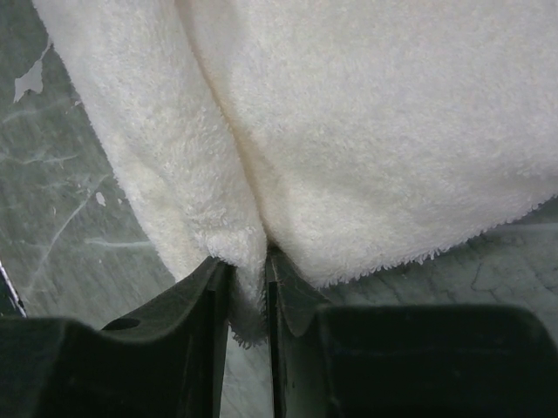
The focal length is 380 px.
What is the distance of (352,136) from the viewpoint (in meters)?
0.103

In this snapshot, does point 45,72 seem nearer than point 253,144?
No

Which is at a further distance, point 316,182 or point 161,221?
point 161,221

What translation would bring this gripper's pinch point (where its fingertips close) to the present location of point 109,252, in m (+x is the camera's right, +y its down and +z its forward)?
(-0.083, 0.007, 0.058)

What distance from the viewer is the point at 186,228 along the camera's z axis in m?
0.139

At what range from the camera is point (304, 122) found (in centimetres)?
11.0

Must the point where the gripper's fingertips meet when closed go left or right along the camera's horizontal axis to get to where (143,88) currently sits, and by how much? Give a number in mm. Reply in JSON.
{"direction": "left", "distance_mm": 32}

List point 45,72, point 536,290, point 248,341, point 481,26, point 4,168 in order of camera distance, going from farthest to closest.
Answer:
point 4,168, point 45,72, point 248,341, point 536,290, point 481,26

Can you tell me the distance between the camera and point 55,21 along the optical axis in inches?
5.31

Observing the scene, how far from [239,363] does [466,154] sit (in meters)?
0.138

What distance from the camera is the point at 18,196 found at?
240mm

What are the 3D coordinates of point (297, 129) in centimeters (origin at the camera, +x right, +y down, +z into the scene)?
(0.5, -2.3, 11.1)

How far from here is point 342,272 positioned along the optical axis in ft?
0.397

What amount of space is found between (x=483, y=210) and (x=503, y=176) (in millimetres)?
10

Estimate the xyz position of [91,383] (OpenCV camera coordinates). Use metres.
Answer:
(-0.018, 0.017, 0.036)

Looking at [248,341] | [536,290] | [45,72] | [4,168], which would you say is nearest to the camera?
[536,290]

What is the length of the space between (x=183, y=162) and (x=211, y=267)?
0.114 ft

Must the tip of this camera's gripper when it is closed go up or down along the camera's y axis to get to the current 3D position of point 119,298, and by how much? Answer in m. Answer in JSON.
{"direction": "down", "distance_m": 0.033}

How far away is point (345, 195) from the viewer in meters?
0.113

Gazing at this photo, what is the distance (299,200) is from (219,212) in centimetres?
2.6

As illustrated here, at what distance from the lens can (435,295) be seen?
0.129m

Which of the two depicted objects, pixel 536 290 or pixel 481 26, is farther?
pixel 536 290

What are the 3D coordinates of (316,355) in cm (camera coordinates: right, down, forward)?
(0.3, 1.2, 3.2)

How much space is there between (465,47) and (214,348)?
3.79 inches

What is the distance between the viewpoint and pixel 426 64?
0.096 metres

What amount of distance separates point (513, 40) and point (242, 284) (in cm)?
9.8

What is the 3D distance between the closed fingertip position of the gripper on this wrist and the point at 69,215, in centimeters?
13.3
